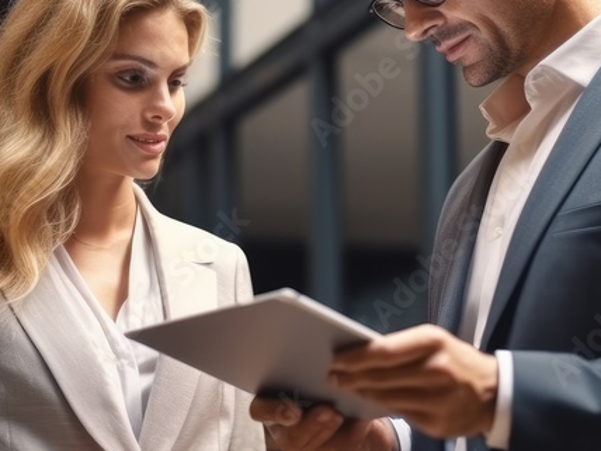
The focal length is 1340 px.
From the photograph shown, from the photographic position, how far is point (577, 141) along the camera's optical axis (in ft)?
4.98

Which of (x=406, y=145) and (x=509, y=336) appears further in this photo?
(x=406, y=145)

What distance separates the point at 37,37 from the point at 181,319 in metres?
0.83

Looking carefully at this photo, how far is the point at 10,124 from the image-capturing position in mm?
2017

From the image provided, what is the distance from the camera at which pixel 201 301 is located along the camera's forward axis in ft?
6.41

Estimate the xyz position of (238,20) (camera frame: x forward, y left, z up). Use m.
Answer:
(8.02, 0.37, 1.22)

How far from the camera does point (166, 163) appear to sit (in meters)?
9.24

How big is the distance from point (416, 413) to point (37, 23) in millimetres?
1020

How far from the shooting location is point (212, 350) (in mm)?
1418

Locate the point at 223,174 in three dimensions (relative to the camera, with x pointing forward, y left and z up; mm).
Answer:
(8332, 475, 314)

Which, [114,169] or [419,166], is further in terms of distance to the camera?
[419,166]

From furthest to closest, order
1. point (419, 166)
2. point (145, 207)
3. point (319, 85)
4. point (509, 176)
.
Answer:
point (319, 85)
point (419, 166)
point (145, 207)
point (509, 176)

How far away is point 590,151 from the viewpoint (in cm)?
149

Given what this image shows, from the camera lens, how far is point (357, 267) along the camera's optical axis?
6718mm

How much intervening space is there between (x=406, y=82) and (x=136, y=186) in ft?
14.7

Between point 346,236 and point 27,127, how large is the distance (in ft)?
15.6

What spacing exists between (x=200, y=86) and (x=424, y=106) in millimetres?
3396

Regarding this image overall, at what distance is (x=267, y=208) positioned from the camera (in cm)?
810

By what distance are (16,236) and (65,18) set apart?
1.09ft

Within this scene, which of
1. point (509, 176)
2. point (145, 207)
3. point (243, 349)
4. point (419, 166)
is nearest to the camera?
point (243, 349)

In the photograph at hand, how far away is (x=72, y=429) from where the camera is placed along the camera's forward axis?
1.81 meters

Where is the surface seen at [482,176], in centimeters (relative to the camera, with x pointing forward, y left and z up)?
(183, -25, 7)

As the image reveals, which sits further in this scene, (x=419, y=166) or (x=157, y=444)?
(x=419, y=166)
